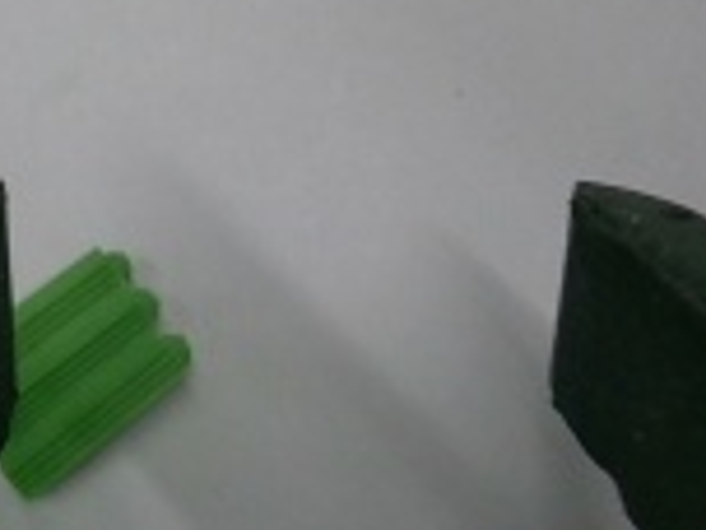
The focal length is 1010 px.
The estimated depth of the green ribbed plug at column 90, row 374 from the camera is 0.12m.
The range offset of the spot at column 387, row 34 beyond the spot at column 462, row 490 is 0.02m.
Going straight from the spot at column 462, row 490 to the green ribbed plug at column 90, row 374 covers 0.04m.
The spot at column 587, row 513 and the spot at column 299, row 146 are 0.05m apart.
